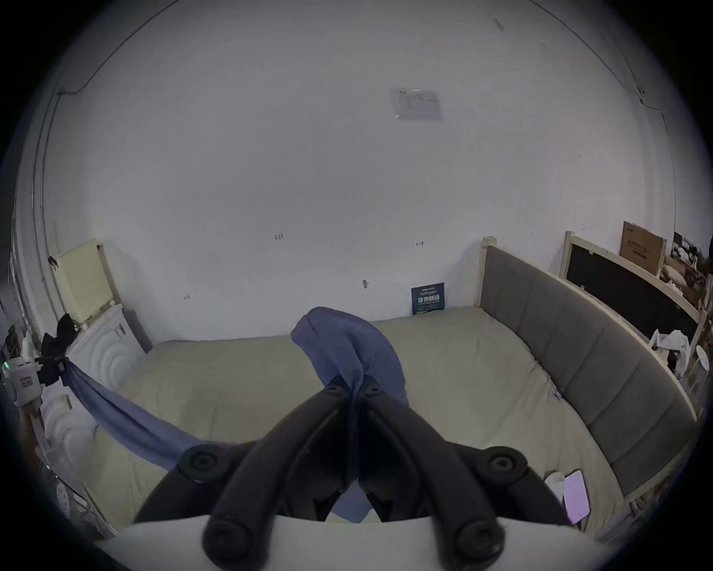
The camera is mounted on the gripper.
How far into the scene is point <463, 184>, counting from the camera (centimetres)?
About 81.3 centimetres.
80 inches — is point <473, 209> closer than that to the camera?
yep
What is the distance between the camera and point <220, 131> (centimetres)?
It's roughly 62.1 centimetres from the lens.
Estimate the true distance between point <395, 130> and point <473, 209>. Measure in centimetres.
roughly 50.8 centimetres
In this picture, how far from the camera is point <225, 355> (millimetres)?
Approximately 860 millimetres.
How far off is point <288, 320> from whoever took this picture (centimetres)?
Close to 101.1 centimetres.
